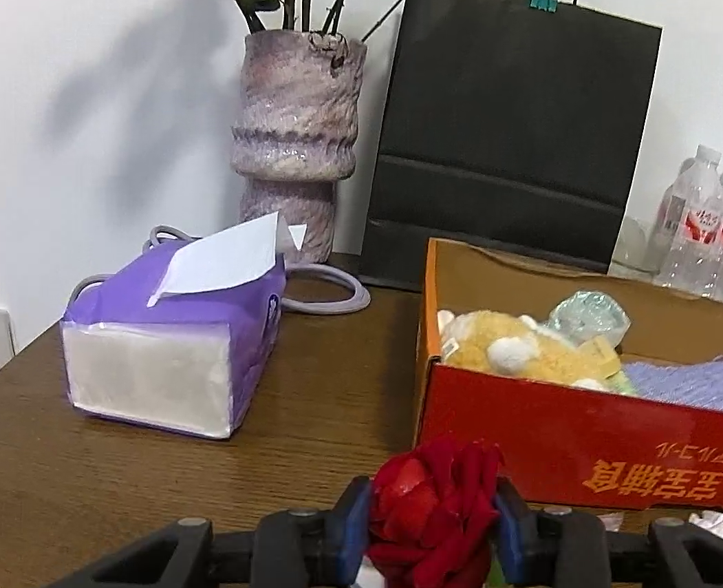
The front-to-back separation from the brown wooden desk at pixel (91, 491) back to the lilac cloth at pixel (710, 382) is 7 centimeters.
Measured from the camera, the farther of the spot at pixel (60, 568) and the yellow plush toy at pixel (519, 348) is the yellow plush toy at pixel (519, 348).
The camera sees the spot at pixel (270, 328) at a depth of 31 centimeters.
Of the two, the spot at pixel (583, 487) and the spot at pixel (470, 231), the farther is the spot at pixel (470, 231).
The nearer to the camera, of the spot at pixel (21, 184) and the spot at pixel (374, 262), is the spot at pixel (374, 262).
